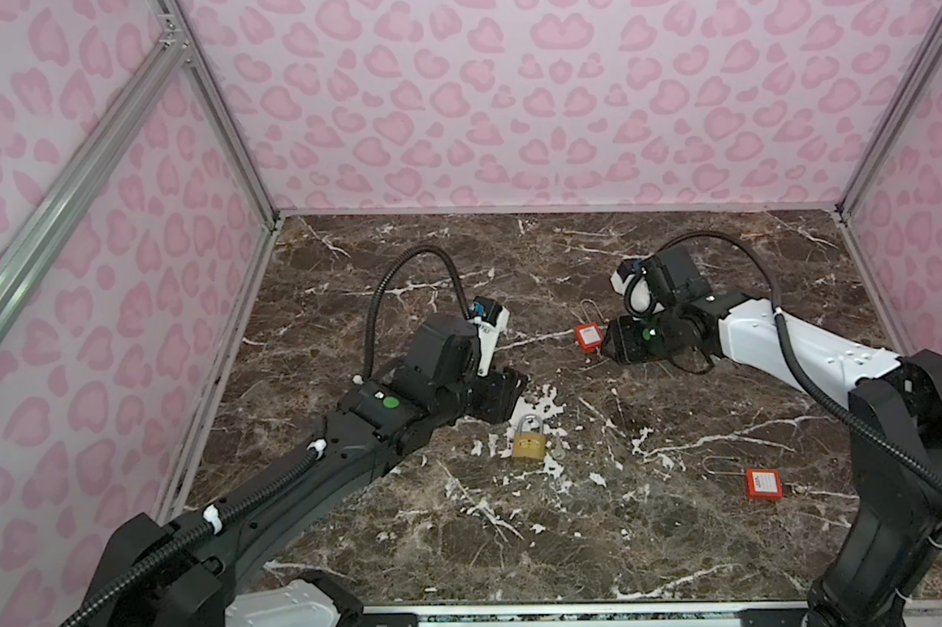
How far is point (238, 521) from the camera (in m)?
0.454
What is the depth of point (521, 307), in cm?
108.1
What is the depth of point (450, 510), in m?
0.857
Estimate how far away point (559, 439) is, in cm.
92.3
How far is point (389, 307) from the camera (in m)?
1.082
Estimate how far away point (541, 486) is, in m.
0.877
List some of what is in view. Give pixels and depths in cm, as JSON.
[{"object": "brass padlock silver shackle", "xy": [529, 435], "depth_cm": 93.3}]
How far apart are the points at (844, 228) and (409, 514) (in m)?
0.988
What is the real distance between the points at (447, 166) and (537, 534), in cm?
68.2
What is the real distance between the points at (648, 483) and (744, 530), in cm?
14.0
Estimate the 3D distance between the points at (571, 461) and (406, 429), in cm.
38.7
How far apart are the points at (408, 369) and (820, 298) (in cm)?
79.7
